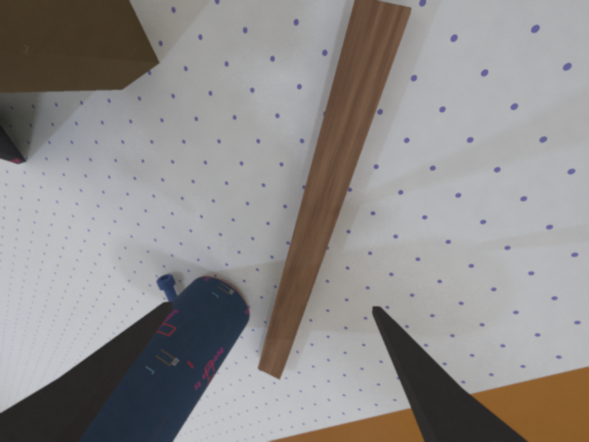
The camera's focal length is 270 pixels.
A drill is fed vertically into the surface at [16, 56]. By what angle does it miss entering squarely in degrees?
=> 90
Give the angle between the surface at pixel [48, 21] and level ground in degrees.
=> 90
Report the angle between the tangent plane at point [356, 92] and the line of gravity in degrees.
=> 90
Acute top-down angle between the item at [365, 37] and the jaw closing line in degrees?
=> 78
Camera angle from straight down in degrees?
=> 33
